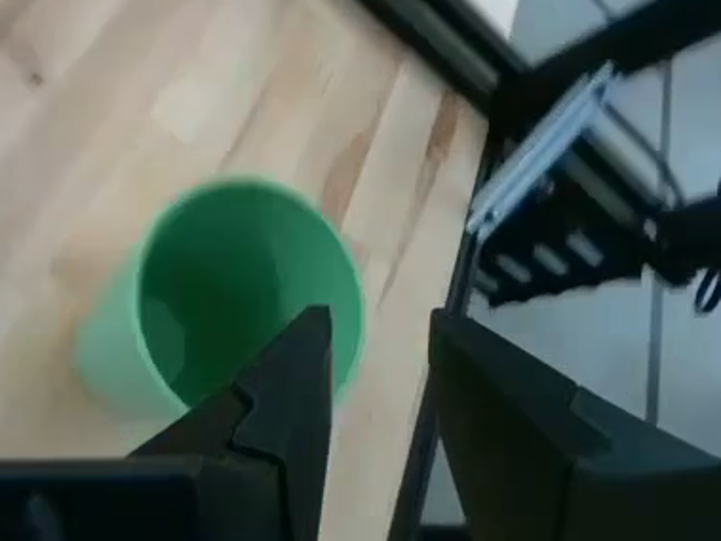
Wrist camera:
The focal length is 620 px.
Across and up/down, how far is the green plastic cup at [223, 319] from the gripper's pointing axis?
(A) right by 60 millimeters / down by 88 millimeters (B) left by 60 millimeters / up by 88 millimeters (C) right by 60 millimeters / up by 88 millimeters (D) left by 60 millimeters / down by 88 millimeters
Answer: (D) left by 60 millimeters / down by 88 millimeters
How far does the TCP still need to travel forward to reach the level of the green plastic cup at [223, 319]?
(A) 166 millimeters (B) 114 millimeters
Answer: (A) 166 millimeters
